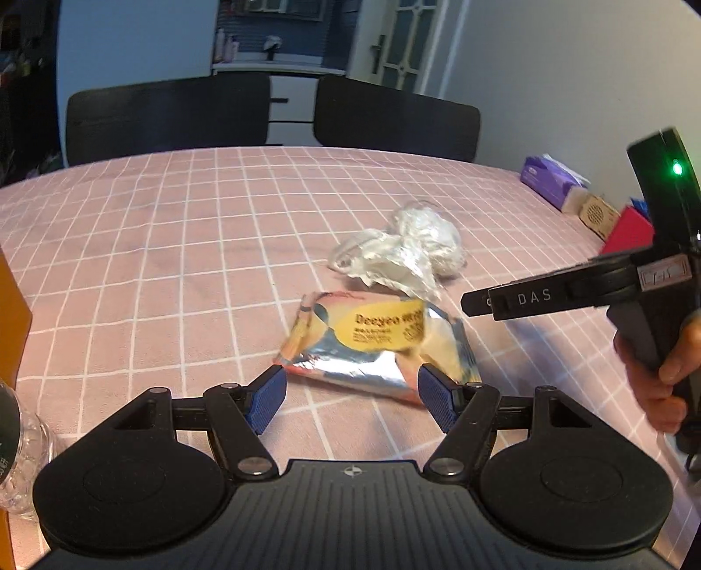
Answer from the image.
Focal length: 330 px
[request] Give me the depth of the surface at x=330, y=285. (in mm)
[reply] 277 millimeters
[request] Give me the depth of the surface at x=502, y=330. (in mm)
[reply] 279 millimeters
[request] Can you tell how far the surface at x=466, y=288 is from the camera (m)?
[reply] 0.315 meters
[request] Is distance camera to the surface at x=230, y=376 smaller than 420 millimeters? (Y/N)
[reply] Y
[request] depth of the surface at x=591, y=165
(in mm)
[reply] 607 millimeters
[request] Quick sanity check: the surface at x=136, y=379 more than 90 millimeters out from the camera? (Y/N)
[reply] Y
